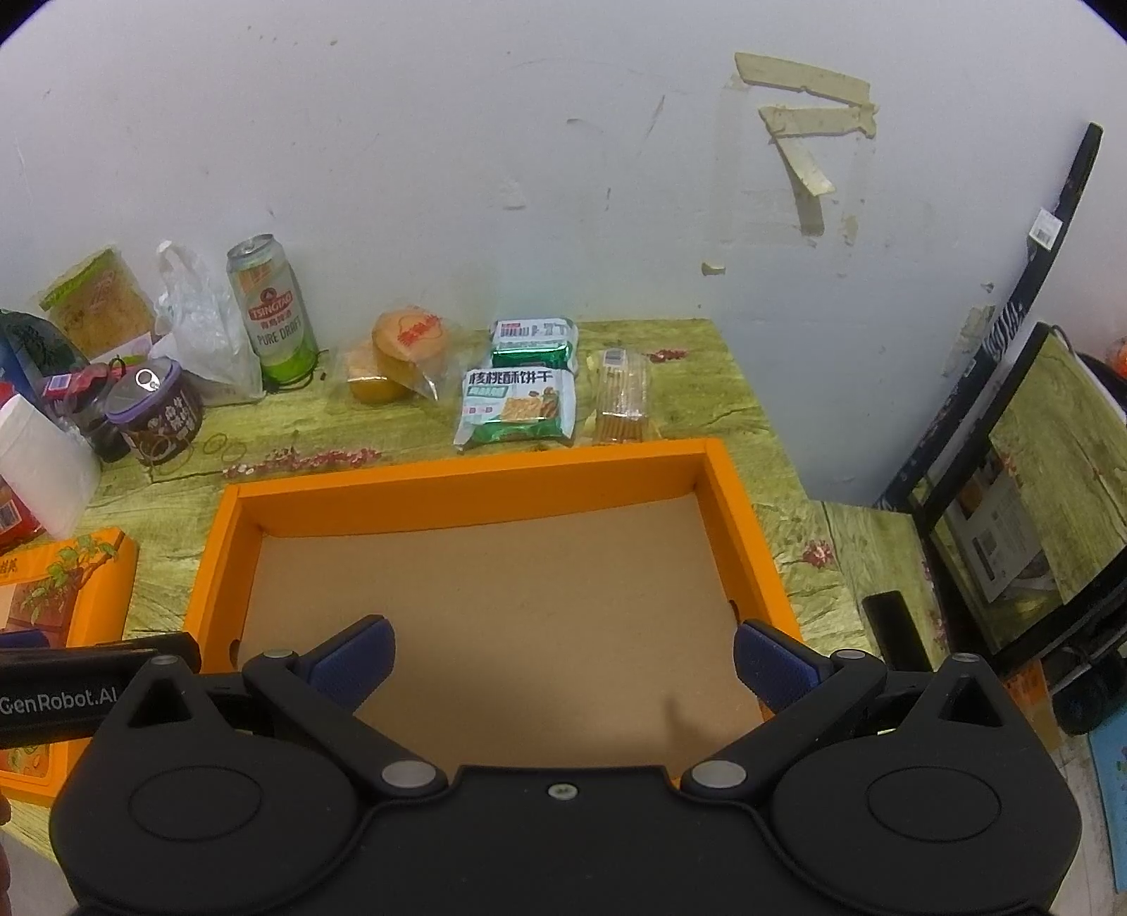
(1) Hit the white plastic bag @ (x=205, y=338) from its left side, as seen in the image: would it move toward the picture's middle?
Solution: Yes
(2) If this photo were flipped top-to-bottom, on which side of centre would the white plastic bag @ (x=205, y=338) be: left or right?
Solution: Left
